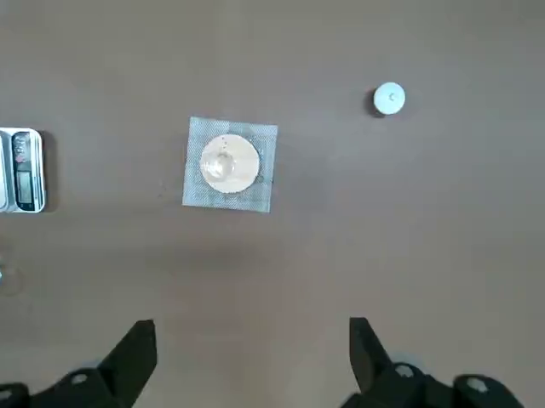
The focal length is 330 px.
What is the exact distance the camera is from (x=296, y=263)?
2.022 feet

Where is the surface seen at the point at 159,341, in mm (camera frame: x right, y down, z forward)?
(-221, 264, 636)

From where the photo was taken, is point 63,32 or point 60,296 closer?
point 63,32

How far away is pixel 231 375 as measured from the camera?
0.644 metres

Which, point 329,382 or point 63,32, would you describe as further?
point 329,382

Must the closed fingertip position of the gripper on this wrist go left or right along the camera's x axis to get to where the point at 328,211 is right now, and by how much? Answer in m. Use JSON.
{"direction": "right", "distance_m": 0.108}

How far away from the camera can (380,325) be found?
24.79 inches

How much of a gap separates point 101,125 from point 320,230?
0.439m

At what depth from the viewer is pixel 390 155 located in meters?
0.592

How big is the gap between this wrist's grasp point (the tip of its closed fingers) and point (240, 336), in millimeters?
521

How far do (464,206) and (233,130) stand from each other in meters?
0.442

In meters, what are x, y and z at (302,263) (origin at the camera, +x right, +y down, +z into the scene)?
(0.054, 0.110, 0.617)

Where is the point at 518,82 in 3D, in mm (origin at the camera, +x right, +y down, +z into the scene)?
(430, -217, 575)

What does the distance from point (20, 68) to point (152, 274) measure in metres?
0.435

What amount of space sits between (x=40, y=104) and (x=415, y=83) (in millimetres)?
668

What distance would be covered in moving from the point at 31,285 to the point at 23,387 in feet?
2.169

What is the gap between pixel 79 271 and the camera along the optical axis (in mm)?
620

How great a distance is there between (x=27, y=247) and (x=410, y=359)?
2.502 ft

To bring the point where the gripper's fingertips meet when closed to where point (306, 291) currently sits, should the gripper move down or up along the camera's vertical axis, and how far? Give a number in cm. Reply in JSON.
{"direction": "down", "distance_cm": 10.8}

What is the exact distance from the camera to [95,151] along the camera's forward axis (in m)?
0.593

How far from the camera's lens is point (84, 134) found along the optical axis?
590 mm

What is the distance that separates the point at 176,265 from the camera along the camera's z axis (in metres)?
0.618

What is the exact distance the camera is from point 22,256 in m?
0.617

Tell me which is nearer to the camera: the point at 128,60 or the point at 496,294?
the point at 128,60

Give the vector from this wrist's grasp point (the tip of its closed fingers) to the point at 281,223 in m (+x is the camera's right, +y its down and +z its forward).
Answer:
(0.023, -0.020, 0.452)
